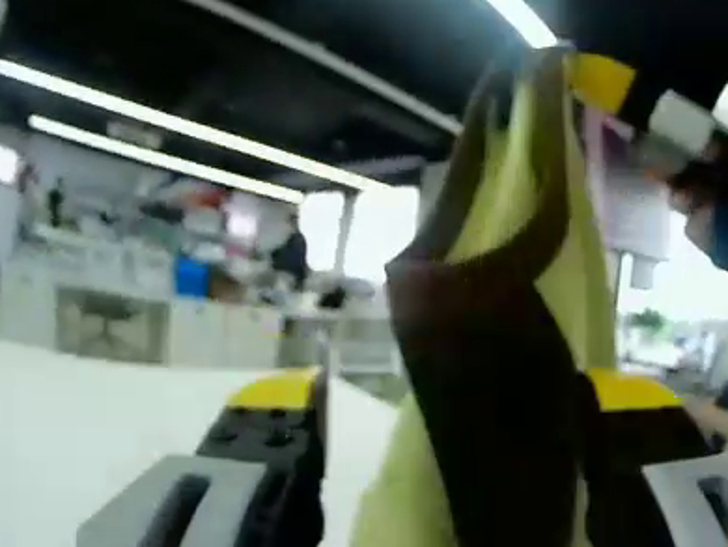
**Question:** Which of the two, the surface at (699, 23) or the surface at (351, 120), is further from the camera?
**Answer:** Of the two, the surface at (699, 23) and the surface at (351, 120), the farther is the surface at (351, 120).

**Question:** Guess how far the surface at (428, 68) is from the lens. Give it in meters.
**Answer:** The depth at the surface at (428, 68) is 3.08m.

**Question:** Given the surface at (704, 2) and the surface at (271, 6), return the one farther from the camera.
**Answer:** From the camera's viewpoint, the farther of the surface at (704, 2) and the surface at (271, 6) is the surface at (271, 6).

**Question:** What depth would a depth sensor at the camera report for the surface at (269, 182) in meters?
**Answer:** The estimated depth of the surface at (269, 182) from the camera is 7.16m.

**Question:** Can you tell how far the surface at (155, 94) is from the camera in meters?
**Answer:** The depth at the surface at (155, 94) is 3.96m.

